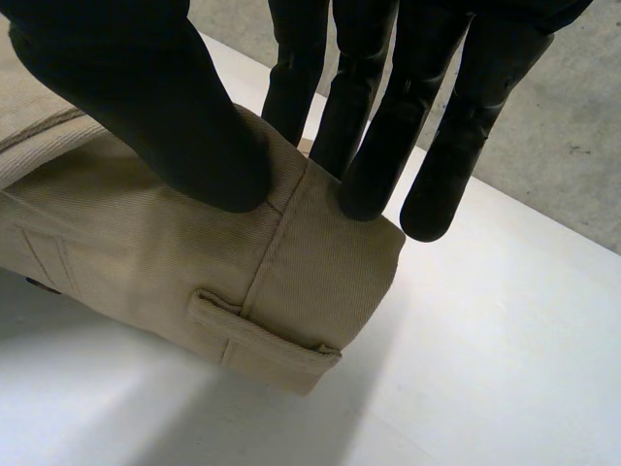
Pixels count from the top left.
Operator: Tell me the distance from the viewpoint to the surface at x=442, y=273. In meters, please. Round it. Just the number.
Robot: 0.34
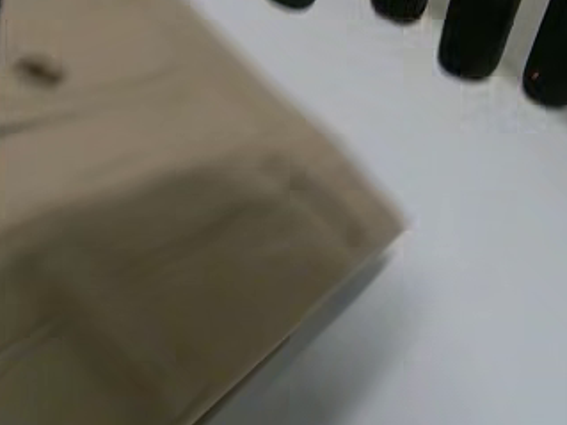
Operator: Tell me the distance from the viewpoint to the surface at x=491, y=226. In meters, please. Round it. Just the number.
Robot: 0.41
